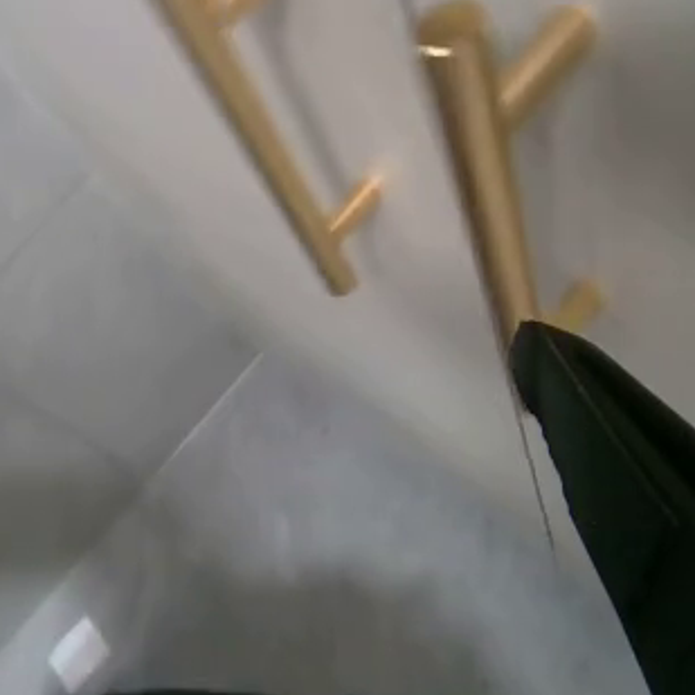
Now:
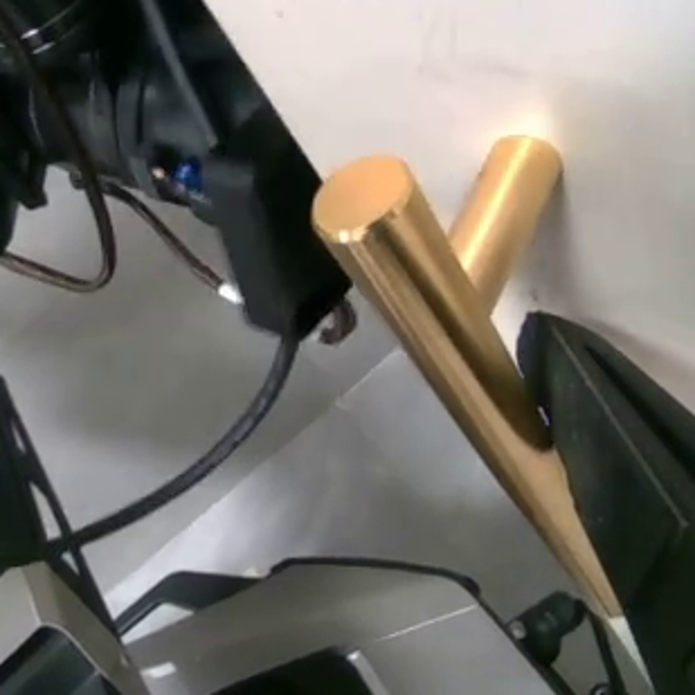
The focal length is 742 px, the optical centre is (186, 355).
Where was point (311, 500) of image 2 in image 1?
[121, 604]
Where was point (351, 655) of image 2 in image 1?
out of view
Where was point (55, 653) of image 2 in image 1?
out of view
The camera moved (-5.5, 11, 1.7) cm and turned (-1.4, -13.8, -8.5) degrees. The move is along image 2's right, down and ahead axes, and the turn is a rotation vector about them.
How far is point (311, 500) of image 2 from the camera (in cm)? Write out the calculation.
Match in image 1: (121, 604)
Lens distortion: small
Without the rotation = (121, 604) rotated by (1.4, 13.8, 8.5) degrees = (265, 585)
Disparity in y = 585 - 500 = 85 px
Pixels from centre = 585 - 355 = 230 px
Depth = (focal length * move down - pixels from centre * move ahead) / disparity = (742 * 11 - 230 * 1.7) / 85 = (8162 - 391) / 85 = 7771 / 85 = 91.4 cm
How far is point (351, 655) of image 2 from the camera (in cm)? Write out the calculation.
Match in image 1: out of view, so can't triangulate
Depth by eye ≈ 52.9 cm
